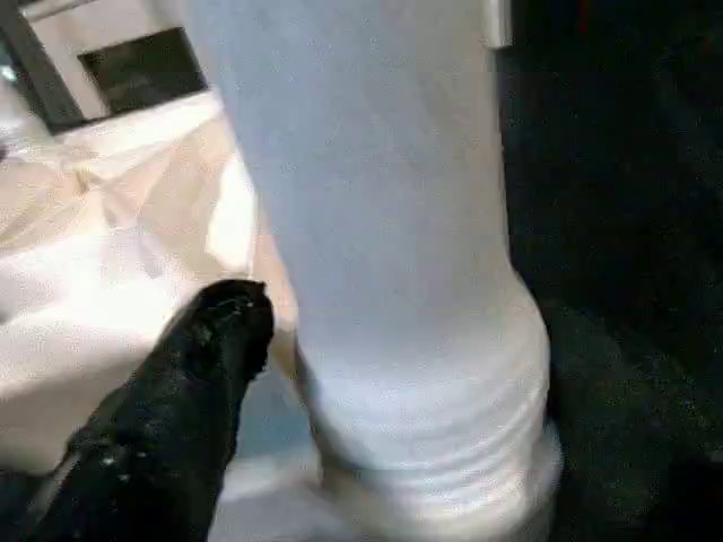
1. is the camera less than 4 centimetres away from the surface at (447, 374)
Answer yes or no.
no
